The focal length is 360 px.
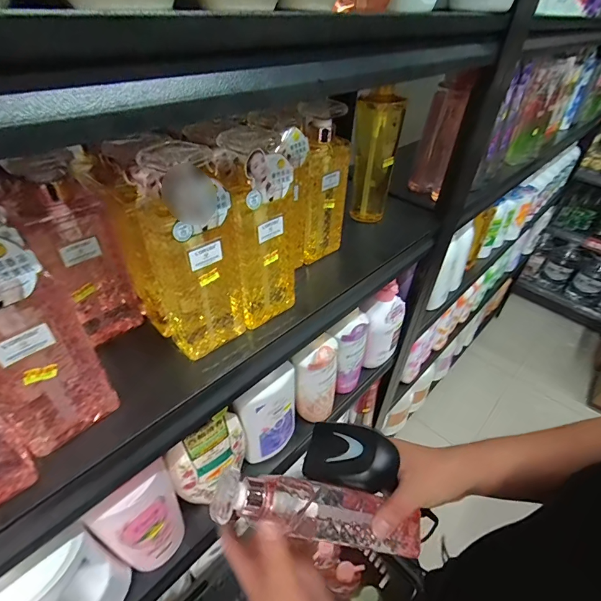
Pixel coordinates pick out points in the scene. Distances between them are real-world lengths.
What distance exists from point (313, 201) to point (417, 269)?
0.410m

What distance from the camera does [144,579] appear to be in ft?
1.761

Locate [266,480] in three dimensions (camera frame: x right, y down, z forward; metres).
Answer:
(-0.035, 0.188, 0.379)

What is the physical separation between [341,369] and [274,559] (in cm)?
42.3

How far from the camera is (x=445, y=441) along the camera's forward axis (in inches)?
65.55

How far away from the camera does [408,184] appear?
0.802 metres

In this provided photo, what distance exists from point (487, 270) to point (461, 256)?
1.403 ft

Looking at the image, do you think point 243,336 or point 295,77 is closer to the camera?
point 295,77

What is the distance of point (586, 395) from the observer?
185.7cm

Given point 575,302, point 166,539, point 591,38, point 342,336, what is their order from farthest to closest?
1. point 575,302
2. point 591,38
3. point 342,336
4. point 166,539

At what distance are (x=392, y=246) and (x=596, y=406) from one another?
6.249ft

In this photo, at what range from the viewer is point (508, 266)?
1803 millimetres

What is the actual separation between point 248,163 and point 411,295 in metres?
0.639

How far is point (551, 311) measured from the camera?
2355mm

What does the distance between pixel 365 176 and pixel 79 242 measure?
1.562 ft

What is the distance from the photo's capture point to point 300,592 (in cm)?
31.9

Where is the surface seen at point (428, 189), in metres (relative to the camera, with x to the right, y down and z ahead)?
(0.277, -0.240, 0.782)

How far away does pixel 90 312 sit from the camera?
0.416m

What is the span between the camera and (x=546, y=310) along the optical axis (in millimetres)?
2365

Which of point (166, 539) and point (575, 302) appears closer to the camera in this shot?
point (166, 539)

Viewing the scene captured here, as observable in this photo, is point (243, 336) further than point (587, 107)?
No

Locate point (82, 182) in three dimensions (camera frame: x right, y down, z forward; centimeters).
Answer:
(-22.0, -11.9, 36.6)

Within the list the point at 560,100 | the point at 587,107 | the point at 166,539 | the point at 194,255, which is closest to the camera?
the point at 194,255
